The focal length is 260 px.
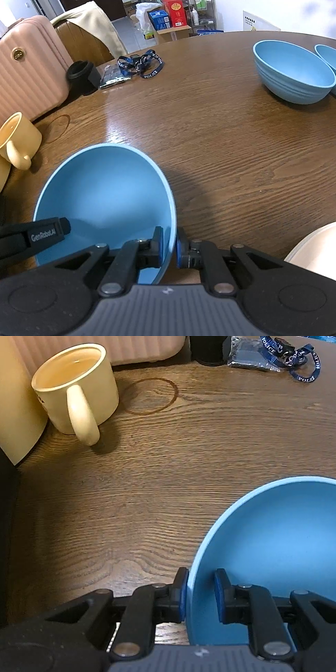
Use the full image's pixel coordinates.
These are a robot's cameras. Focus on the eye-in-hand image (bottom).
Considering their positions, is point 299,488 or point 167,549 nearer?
point 299,488

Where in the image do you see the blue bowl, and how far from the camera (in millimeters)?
(307,553), 161 millimeters

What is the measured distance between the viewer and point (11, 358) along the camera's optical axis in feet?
0.736

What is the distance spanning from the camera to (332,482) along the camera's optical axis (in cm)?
13.3

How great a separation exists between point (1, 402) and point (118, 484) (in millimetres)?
169

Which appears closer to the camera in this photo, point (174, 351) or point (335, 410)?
point (335, 410)

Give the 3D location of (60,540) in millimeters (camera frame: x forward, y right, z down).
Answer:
(240, -108, 36)

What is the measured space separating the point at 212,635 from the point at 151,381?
318 mm

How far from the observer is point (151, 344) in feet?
1.008

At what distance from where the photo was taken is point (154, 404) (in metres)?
0.307

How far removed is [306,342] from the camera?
1.180 feet

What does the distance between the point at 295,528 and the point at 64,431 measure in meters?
0.283

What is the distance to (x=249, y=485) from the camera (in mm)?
241

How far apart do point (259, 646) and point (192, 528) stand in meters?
0.172

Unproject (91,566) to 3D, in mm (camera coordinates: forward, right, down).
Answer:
(225, -71, 56)

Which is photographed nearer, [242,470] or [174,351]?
[242,470]

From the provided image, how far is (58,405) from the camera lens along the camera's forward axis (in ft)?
0.831

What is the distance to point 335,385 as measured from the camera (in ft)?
0.984
